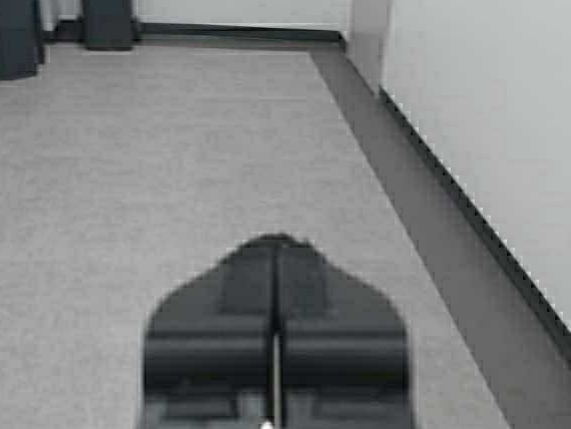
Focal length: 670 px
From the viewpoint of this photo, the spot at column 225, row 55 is 10 feet away.
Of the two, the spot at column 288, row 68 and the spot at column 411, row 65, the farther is the spot at column 288, row 68.
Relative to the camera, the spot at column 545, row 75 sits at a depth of 5 feet.
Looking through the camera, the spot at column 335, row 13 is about 11 feet away.
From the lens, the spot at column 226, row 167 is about 7 feet away.
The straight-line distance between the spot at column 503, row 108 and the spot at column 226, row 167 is 3 feet.
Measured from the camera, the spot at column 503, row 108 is 5 feet away.
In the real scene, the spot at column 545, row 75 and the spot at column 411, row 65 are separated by 3 feet, point to point.
